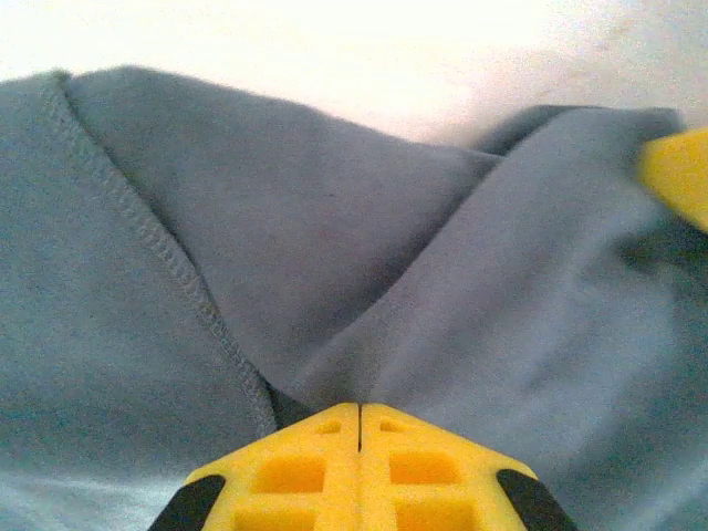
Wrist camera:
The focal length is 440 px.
> Find the distance between the yellow wedge @ (677, 172) and the camera. (in centimeters)
Looks like 14 cm.
> How far is the point at (634, 451) from me, looking through this camera in centimeters?
It's roughly 15 cm from the lens.
> What's the z-distance of the point at (565, 321) from the camera in centimeters?
Close to 13 cm.
